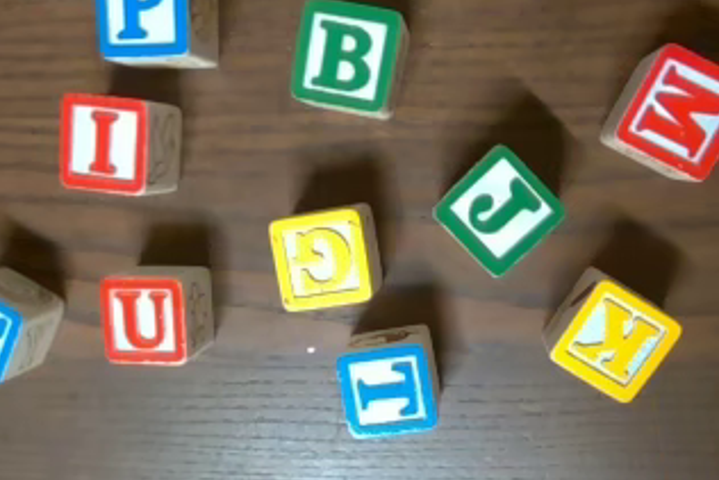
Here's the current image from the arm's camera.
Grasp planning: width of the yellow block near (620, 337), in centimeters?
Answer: 3.0cm
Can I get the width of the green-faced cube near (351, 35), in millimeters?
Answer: 32mm
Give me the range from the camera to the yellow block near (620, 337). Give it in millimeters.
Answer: 231mm
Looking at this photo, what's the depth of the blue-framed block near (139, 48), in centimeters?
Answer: 23.3cm
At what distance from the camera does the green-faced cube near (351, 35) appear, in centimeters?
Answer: 22.2cm
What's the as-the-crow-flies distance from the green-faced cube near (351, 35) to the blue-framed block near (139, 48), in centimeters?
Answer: 6.8cm
